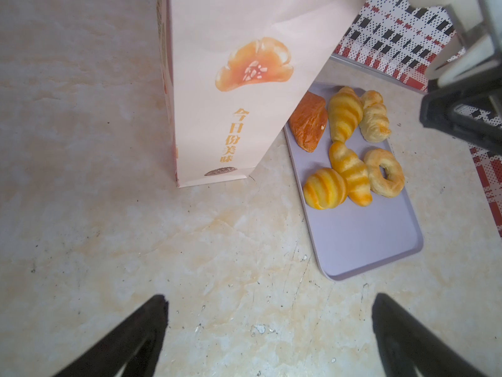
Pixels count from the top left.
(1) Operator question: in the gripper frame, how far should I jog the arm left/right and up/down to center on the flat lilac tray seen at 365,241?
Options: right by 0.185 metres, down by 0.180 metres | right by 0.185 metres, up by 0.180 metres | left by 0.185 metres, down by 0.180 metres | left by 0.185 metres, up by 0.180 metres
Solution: right by 0.185 metres, down by 0.180 metres
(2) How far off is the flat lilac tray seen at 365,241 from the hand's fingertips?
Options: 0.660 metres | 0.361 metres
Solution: 0.361 metres
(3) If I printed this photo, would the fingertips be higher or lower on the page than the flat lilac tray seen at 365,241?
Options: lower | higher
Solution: lower
